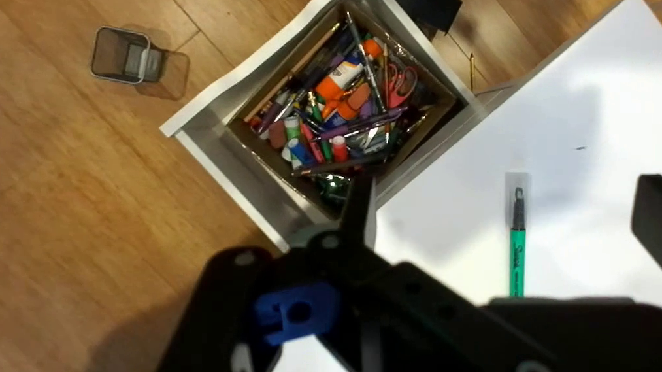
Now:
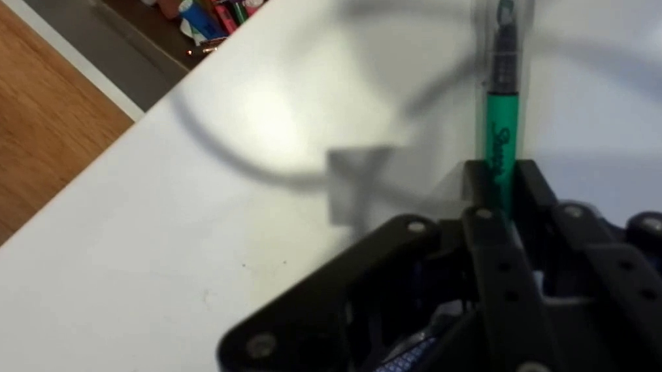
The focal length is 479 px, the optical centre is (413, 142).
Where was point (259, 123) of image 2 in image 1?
[395, 241]
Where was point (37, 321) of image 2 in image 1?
hidden
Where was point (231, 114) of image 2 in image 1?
[383, 237]
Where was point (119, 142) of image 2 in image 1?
hidden
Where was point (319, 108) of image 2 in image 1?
[422, 234]
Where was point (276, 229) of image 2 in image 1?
hidden
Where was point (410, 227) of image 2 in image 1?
on the gripper
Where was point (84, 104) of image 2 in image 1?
[170, 198]
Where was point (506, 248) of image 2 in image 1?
on the gripper
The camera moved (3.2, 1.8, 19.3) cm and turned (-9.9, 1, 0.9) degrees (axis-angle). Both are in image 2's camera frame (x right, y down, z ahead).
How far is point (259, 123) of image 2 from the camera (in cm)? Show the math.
Match in image 1: (395, 241)
Lens distortion: small
Corrected for the turn = (395, 241) rotated by (9.9, -1, -0.9) degrees = (388, 157)
Disparity in x = 388 − 259 = 129 px
Pixels from centre = 388 − 413 = -25 px
Depth = (focal length × move right − pixels from centre × move ahead) / disparity = (479 × 3.2 − (-25) × 19.3) / 129 = (1532.8 − (-482.5)) / 129 = 2015.3 / 129 = 15.6 cm
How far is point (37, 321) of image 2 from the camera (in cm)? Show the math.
Match in image 1: hidden, so can't triangulate
Estimated depth ≈ 16.4 cm
